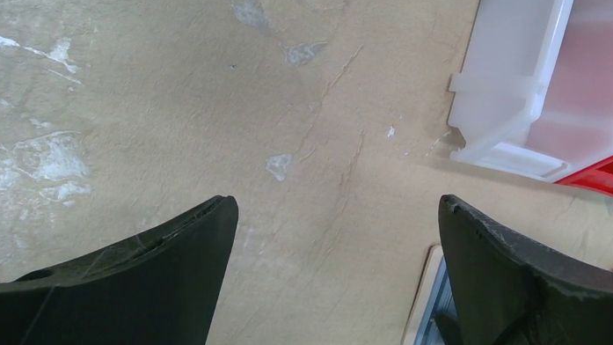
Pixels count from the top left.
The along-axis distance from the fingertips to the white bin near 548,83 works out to 3.8 in.
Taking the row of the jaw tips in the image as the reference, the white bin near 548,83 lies above it.
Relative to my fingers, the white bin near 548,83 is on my right.
